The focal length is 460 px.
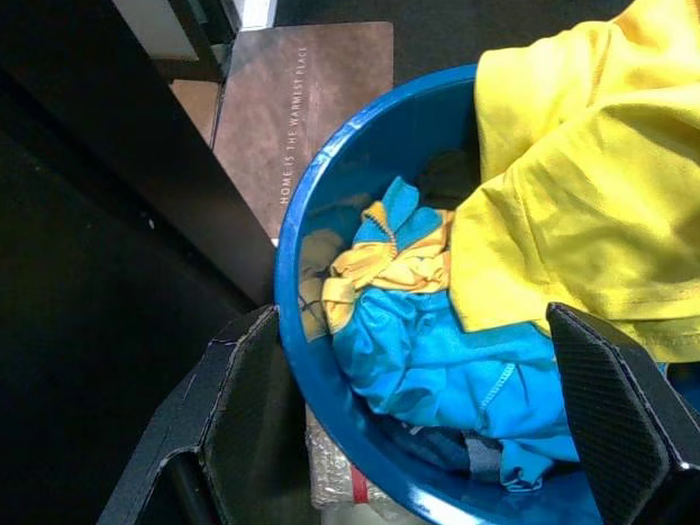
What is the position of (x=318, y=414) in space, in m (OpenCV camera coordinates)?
(-0.017, 0.081, 0.243)

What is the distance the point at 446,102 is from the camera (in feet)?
1.112

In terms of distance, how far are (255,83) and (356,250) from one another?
2.521 feet

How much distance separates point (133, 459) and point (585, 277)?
30.5cm

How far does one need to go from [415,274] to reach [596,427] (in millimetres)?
282

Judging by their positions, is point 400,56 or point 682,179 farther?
point 400,56

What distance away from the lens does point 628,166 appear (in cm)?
26.3

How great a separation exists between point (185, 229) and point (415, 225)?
0.186 metres

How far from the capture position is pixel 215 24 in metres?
1.023

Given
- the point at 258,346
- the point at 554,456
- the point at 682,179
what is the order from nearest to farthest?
the point at 258,346
the point at 682,179
the point at 554,456

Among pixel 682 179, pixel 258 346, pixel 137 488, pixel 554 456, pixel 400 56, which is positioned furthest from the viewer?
pixel 400 56

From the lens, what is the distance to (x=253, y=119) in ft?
3.206

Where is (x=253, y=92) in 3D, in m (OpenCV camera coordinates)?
(-0.210, -0.368, 1.003)

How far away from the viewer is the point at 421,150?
0.375 meters

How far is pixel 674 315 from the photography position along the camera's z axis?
279 mm

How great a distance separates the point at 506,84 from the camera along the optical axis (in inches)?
11.91

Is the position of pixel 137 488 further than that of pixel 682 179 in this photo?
No

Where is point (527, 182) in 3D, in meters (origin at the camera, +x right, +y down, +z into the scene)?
(0.114, -0.051, 0.295)

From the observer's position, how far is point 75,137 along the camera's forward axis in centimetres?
22.2

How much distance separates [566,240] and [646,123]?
3.14 inches

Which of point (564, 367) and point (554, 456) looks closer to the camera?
point (564, 367)

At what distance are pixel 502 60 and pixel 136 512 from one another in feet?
1.061

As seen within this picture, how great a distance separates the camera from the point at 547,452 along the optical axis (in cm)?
32.7
